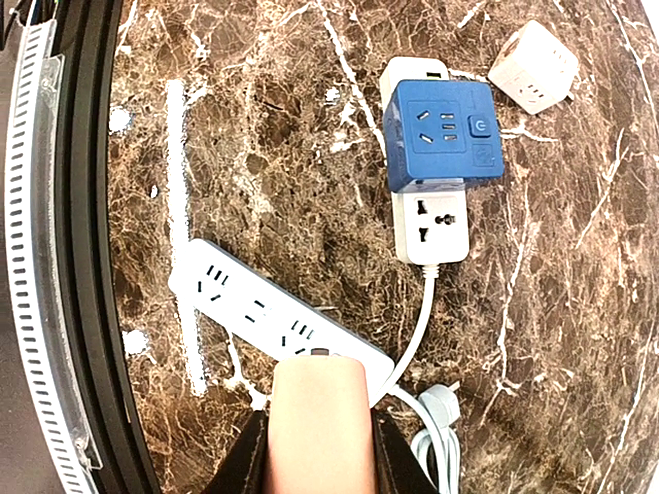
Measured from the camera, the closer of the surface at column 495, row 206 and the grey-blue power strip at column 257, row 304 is the grey-blue power strip at column 257, row 304.
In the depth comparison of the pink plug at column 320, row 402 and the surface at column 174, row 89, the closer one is the pink plug at column 320, row 402.
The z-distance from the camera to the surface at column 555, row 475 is 293 millimetres.
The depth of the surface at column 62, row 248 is 252 millimetres.
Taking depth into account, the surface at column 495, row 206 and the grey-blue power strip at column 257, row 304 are 211 millimetres apart.
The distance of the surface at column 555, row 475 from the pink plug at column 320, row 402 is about 421 millimetres.
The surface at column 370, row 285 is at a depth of 271 millimetres.
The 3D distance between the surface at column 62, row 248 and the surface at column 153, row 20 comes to 222 millimetres.
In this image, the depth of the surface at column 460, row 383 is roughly 279 millimetres.
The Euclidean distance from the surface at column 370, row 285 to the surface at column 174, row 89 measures 228 millimetres.
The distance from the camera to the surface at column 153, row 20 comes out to 253 millimetres.
